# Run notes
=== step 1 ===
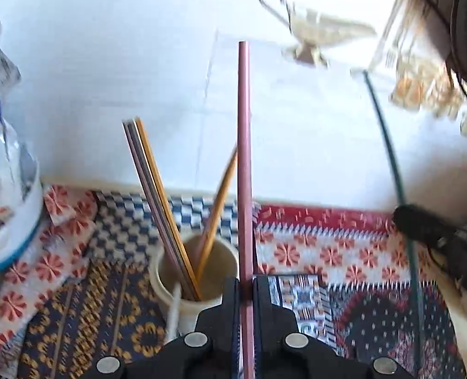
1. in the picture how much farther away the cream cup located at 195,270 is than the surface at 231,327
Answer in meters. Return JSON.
{"value_m": 0.204}
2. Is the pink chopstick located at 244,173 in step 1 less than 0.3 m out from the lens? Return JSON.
{"value": true}
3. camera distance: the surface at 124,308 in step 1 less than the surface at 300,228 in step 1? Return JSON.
{"value": true}
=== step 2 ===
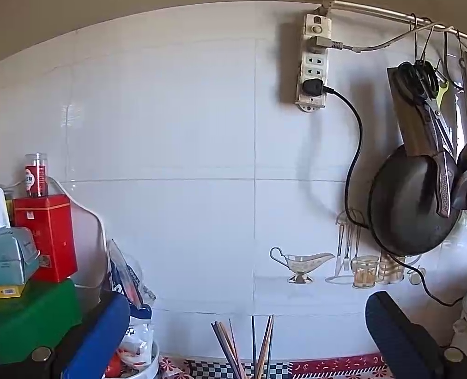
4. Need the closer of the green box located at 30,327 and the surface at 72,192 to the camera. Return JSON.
{"value": "green box located at 30,327"}
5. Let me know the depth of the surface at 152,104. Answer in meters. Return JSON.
{"value_m": 0.553}
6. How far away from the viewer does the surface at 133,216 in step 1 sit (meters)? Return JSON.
{"value_m": 0.406}
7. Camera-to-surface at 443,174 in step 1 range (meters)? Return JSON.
{"value_m": 0.384}
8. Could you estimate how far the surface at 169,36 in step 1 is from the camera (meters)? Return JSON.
{"value_m": 0.260}
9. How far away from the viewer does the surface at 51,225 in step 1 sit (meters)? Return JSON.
{"value_m": 0.347}
